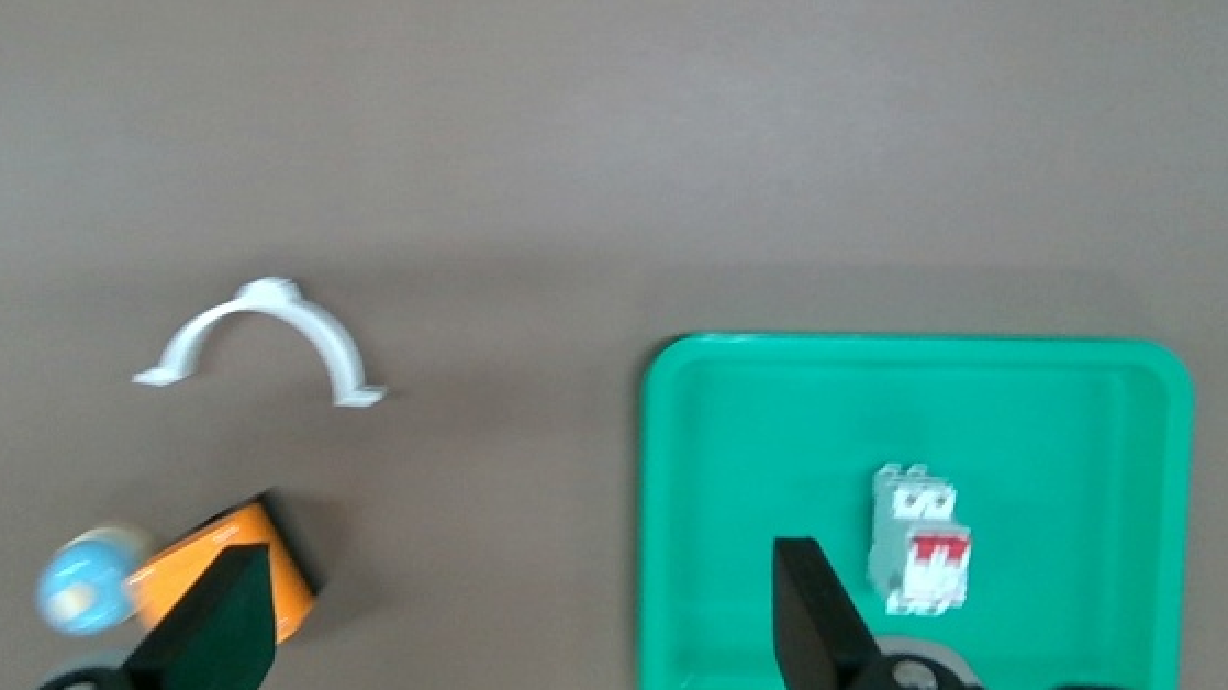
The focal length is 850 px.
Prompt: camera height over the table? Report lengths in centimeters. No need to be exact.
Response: Approximately 54 cm

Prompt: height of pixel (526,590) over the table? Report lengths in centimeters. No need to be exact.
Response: Approximately 0 cm

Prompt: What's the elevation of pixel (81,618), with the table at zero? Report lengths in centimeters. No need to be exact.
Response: Approximately 5 cm

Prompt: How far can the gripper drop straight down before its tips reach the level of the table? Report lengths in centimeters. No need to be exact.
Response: Approximately 39 cm

